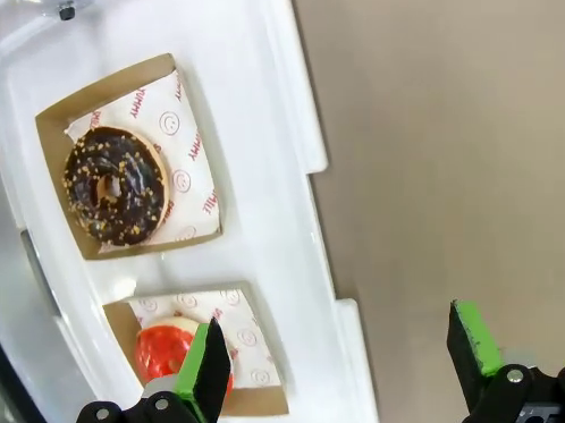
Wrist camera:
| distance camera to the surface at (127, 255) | 31.8 centimeters |
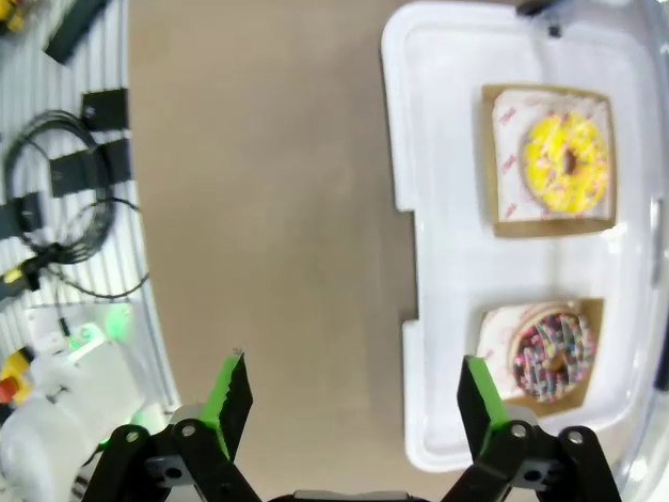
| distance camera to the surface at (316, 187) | 33.5 centimeters |
